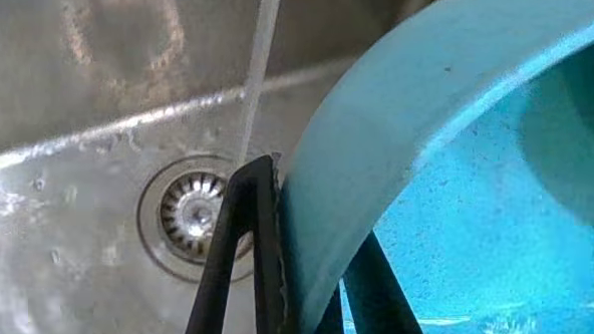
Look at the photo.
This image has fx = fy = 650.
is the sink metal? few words Yes, it looks metal.
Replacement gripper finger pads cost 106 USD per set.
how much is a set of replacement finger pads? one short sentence A set costs 106 USD.
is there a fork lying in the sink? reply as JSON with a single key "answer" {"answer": "no"}
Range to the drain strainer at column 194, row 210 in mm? about 521 millimetres
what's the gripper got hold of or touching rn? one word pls Container
